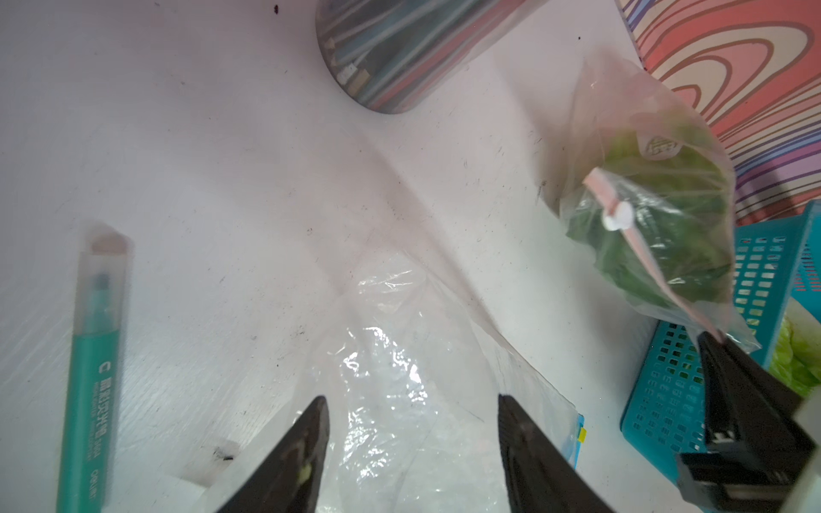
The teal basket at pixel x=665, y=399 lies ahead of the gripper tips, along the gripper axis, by 6.4 inches.
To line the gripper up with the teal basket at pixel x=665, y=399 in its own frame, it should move 11.6 inches to the right and 8.2 inches down.
